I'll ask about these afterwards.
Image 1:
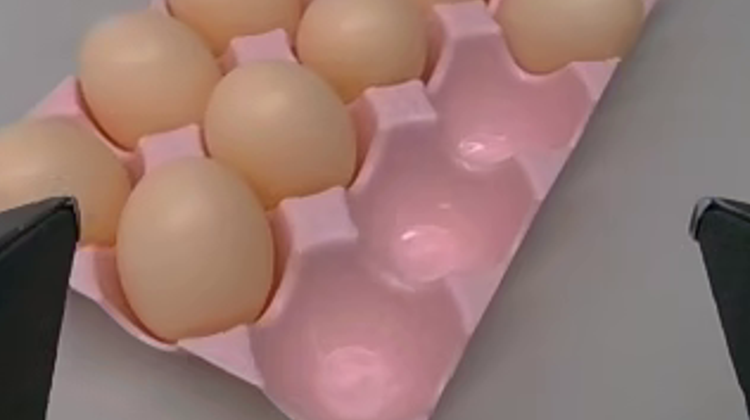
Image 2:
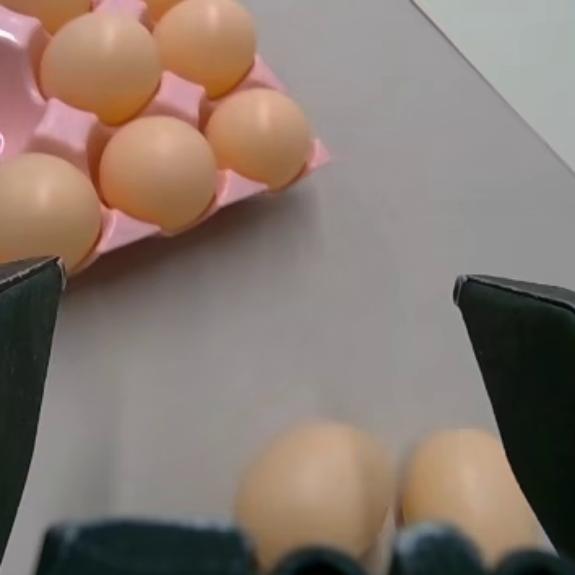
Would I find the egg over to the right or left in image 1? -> Left
